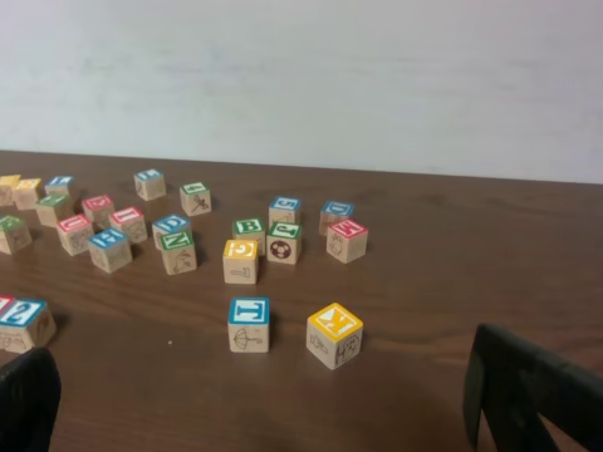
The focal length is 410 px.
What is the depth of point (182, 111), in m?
0.620
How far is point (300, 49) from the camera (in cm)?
53.7
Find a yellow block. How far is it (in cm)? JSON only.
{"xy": [334, 320], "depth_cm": 29.9}
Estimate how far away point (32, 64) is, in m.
0.639
